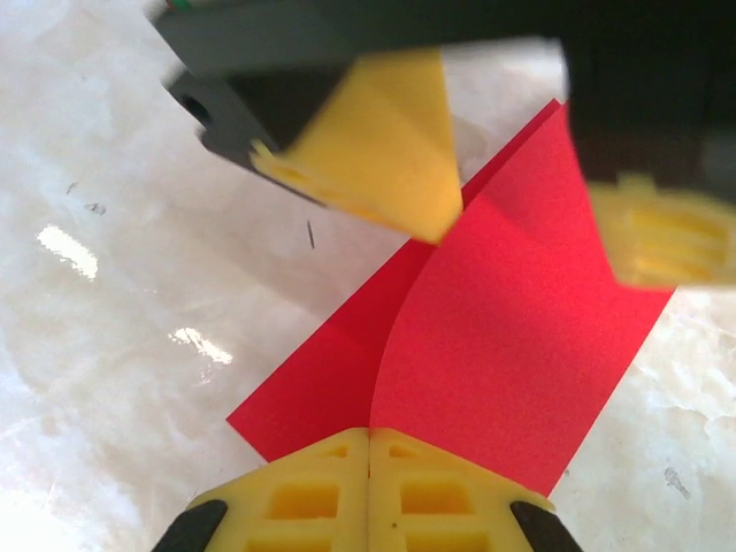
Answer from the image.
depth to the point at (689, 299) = 20.0 cm
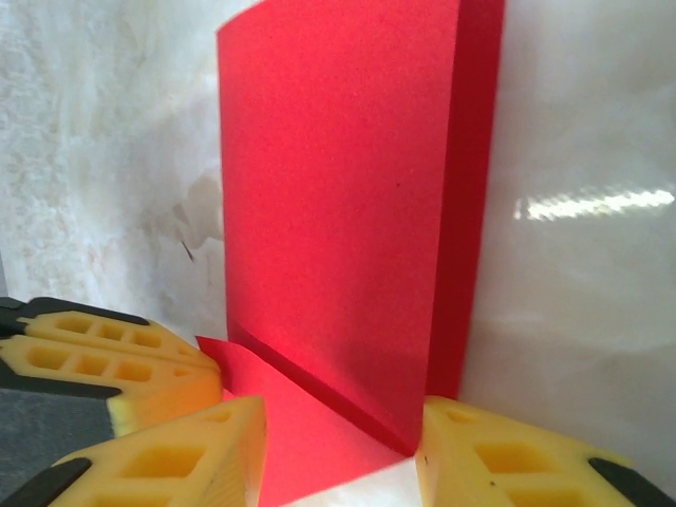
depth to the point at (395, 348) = 9.6 cm
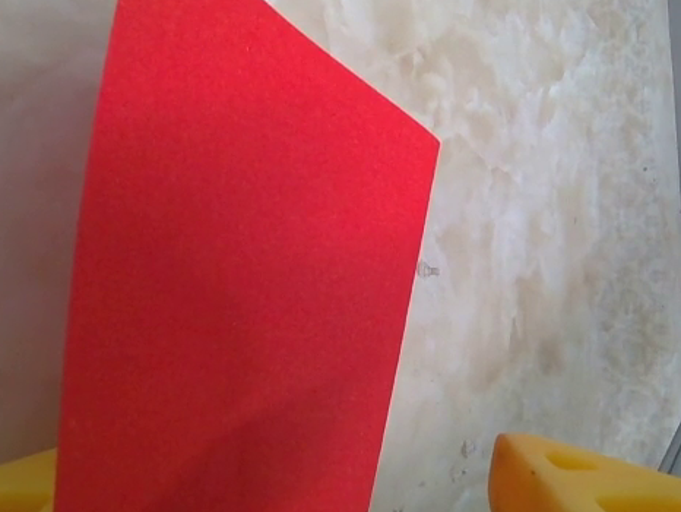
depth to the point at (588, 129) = 32.6 cm
